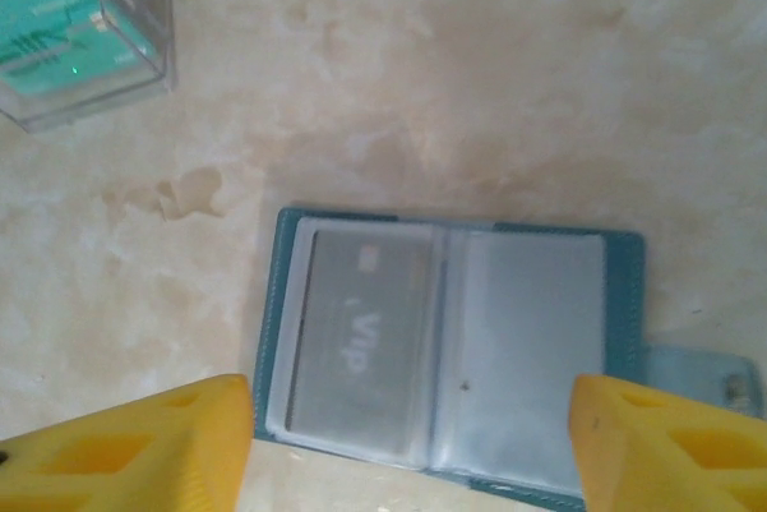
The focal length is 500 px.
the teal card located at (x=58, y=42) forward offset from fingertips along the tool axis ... 20.6 cm
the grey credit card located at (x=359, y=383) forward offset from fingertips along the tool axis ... 8.5 cm
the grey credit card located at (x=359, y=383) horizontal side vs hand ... Left
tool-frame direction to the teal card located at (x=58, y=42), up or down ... Up
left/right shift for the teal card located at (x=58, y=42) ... Left by 18.4 cm
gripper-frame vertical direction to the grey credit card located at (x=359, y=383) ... Down
